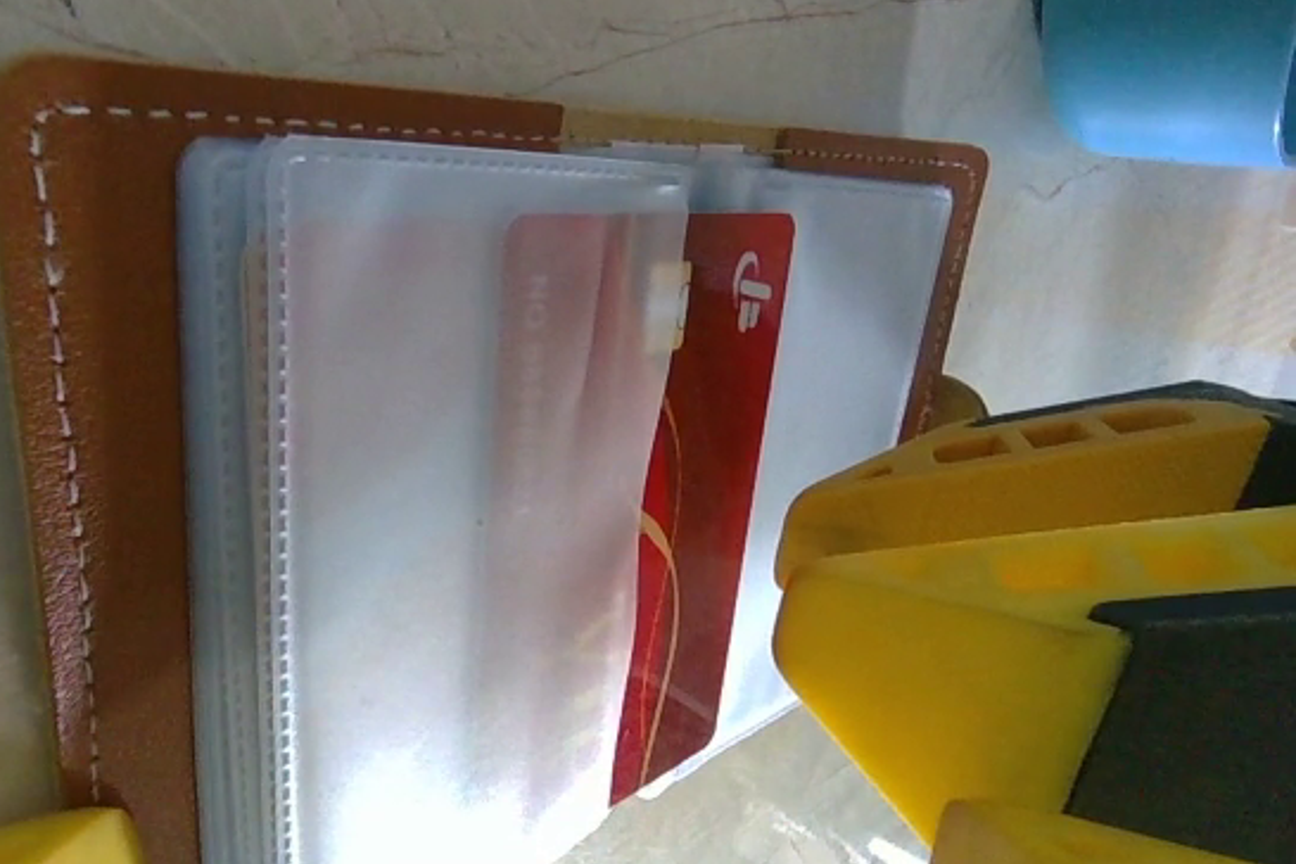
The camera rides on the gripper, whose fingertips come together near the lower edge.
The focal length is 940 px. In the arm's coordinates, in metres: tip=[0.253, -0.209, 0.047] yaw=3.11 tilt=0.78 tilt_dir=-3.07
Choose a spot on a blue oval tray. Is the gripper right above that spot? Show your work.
Blue oval tray: pixel (1178, 36)
Spot straight below the gripper: (414, 771)
Error right in the picture ≈ 0.155 m
Error up in the picture ≈ 0.082 m
Picture right, in the arm's axes = (cos(yaw), sin(yaw)) = (cos(3.11), sin(3.11)) = (-1.000, 0.032)
Picture up, in the arm's axes = (-sin(yaw), cos(yaw)) = (-0.032, -1.000)
Move = error right * picture right + error up * picture up = 0.155 * (-1.000, 0.032) + 0.082 * (-0.032, -1.000) = (-0.158, -0.077) m
New position = tip + move = (0.253, -0.209) + (-0.158, -0.077) = (0.095, -0.286) m
Distance to move = sqrt((-0.158)^2 + (-0.077)^2) = 0.176 m
Lined up (within 0.02 m)? 0.176 >= 0.02, so no
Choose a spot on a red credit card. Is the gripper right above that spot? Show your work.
Red credit card: pixel (715, 475)
Spot straight below the gripper: (414, 771)
Error right in the picture ≈ 0.053 m
Error up in the picture ≈ 0.022 m
Picture right, in the arm's axes = (cos(yaw), sin(yaw)) = (cos(3.11), sin(3.11)) = (-1.000, 0.032)
Picture up, in the arm's axes = (-sin(yaw), cos(yaw)) = (-0.032, -1.000)
Move = error right * picture right + error up * picture up = 0.053 * (-1.000, 0.032) + 0.022 * (-0.032, -1.000) = (-0.054, -0.020) m
New position = tip + move = (0.253, -0.209) + (-0.054, -0.020) = (0.199, -0.229) m
Distance to move = sqrt((-0.054)^2 + (-0.020)^2) = 0.058 m
Lined up (within 0.02 m)? 0.058 >= 0.02, so no
